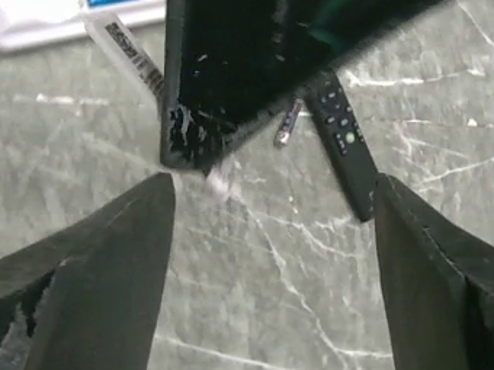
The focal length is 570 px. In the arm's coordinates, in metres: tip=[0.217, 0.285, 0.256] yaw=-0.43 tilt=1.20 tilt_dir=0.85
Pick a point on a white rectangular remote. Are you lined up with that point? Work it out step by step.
White rectangular remote: at (34, 5)
Where the gripper would land if it went straight down: (40, 223)
Error right in the picture ≈ -0.022 m
Error up in the picture ≈ 0.126 m
Picture right, in the arm's axes = (cos(yaw), sin(yaw)) = (cos(-0.43), sin(-0.43)) = (0.909, -0.417)
Picture up, in the arm's axes = (-sin(yaw), cos(yaw)) = (0.417, 0.909)
Move = error right * picture right + error up * picture up = -0.022 * (0.909, -0.417) + 0.126 * (0.417, 0.909) = (0.033, 0.124) m
Goal = tip + move = (0.217, 0.285) + (0.033, 0.124) = (0.250, 0.409) m
Length of the move = sqrt(0.033^2 + 0.124^2) = 0.128 m
Lined up (within 0.02 m)? 0.128 >= 0.02, so no
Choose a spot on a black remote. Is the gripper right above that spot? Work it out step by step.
Black remote: at (327, 103)
Where the gripper would land if it went straight down: (40, 223)
Error right in the picture ≈ 0.214 m
Error up in the picture ≈ 0.105 m
Picture right, in the arm's axes = (cos(yaw), sin(yaw)) = (cos(-0.43), sin(-0.43)) = (0.909, -0.417)
Picture up, in the arm's axes = (-sin(yaw), cos(yaw)) = (0.417, 0.909)
Move = error right * picture right + error up * picture up = 0.214 * (0.909, -0.417) + 0.105 * (0.417, 0.909) = (0.238, 0.006) m
Goal = tip + move = (0.217, 0.285) + (0.238, 0.006) = (0.455, 0.291) m
Length of the move = sqrt(0.238^2 + 0.006^2) = 0.238 m
Lined up (within 0.02 m)? 0.238 >= 0.02, so no
